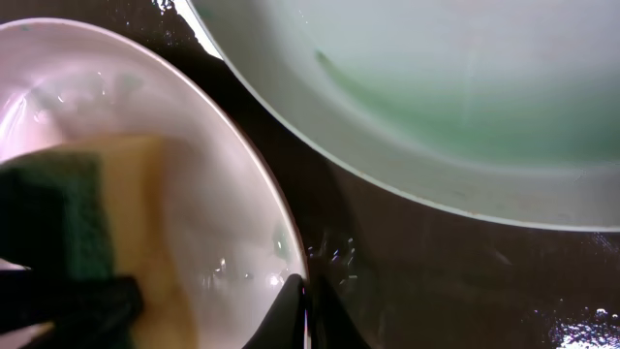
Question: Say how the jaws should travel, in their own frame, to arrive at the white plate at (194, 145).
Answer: 1.6 inches left / 1.3 inches up / 1.3 inches forward

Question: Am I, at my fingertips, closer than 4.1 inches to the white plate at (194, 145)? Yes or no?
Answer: yes

